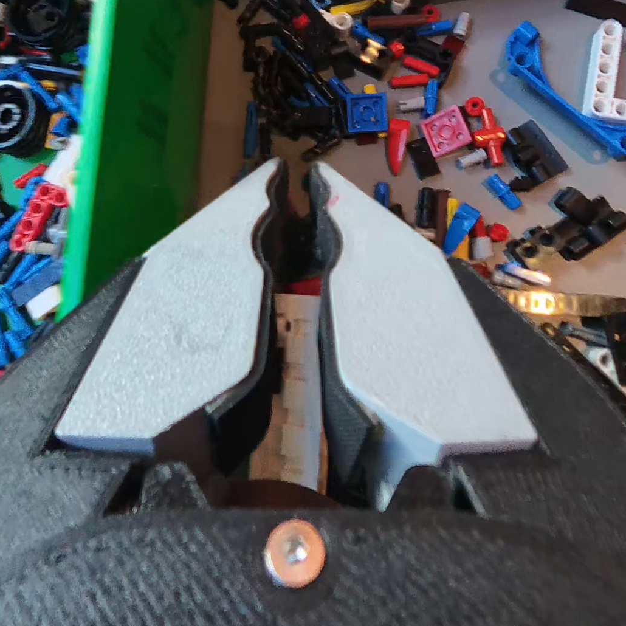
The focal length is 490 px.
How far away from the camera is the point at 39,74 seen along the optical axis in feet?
0.648

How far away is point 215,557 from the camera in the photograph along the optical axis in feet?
0.183

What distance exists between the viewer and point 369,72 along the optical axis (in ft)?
0.625

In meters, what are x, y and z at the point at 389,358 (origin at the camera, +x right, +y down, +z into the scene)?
(0.012, 0.006, 0.079)

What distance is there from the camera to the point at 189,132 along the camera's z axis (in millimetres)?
178

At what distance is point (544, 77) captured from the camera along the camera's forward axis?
181 millimetres

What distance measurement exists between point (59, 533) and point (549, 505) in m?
0.056

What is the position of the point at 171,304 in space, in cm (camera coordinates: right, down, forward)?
(-2.4, -0.3, 8.5)

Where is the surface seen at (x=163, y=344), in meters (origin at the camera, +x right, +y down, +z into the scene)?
(-0.024, 0.004, 0.079)

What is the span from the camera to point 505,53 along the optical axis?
0.186 meters

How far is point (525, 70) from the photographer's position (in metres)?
0.171

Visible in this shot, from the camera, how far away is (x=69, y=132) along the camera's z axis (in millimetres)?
199

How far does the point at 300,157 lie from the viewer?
19.6cm

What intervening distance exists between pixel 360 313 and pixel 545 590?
43mm
